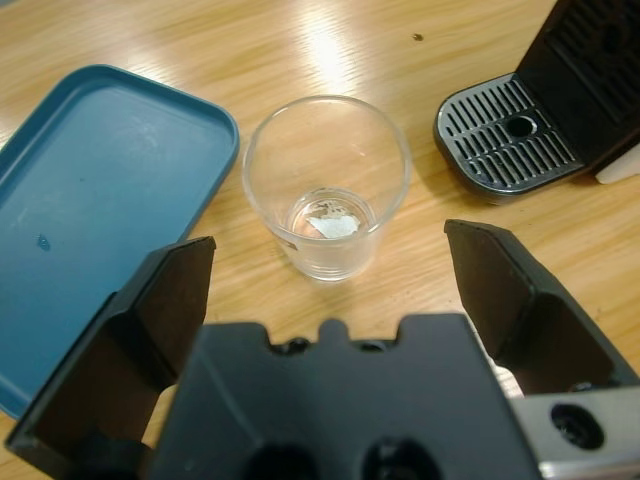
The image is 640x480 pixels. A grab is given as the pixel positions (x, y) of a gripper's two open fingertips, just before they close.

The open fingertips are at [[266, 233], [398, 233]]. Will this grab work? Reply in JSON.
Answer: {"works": true}

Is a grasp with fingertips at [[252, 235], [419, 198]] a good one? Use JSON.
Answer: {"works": true}

